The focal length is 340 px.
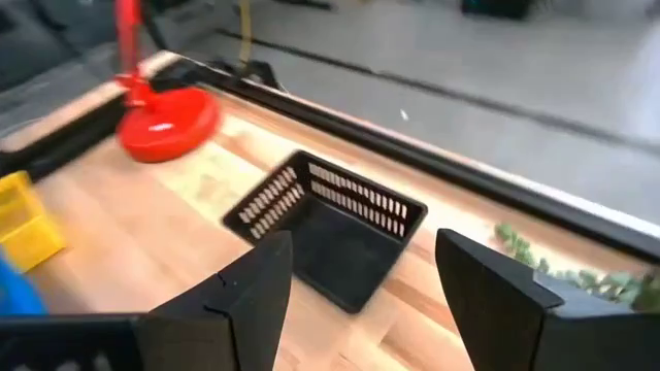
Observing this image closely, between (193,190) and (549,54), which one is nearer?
(193,190)

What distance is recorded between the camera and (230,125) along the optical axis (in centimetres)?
49.9

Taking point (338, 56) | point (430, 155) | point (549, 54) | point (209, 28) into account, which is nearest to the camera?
point (430, 155)

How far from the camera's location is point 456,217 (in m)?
0.340

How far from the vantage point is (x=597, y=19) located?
7.114 feet

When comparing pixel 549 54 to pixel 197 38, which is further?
pixel 197 38

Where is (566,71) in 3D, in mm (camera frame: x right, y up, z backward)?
(1294, 640, -1855)

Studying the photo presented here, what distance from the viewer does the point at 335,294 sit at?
0.995 feet

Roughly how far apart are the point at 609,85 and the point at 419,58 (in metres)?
1.051

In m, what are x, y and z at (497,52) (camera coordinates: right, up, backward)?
(1.024, 0.849, -2.106)

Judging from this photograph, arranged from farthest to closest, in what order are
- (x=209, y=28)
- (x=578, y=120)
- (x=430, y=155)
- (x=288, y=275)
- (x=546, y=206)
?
(x=209, y=28) > (x=578, y=120) > (x=430, y=155) > (x=546, y=206) > (x=288, y=275)

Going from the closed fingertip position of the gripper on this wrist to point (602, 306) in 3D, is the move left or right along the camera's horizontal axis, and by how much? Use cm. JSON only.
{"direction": "right", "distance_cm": 3.7}

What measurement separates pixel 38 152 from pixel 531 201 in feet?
2.199

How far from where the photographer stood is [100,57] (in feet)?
8.511

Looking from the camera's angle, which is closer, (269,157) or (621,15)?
(269,157)

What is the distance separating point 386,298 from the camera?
29.5 cm

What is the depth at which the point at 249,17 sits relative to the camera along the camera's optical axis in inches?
122.33

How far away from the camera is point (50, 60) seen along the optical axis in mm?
2461

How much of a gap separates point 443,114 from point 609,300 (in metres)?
1.600

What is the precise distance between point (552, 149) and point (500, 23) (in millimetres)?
1350

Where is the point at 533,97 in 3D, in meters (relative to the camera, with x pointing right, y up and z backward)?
(1.046, 0.467, -1.756)

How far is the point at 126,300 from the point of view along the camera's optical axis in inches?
12.91

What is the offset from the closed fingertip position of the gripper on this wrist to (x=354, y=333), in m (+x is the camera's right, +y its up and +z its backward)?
(0.004, -0.106, -0.170)

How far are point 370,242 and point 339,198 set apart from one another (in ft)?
0.190

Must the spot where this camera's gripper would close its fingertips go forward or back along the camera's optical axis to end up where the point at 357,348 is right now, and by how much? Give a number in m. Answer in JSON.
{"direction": "forward", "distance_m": 0.161}

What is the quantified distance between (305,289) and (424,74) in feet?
6.533

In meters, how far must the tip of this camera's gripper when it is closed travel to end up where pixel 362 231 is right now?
0.239
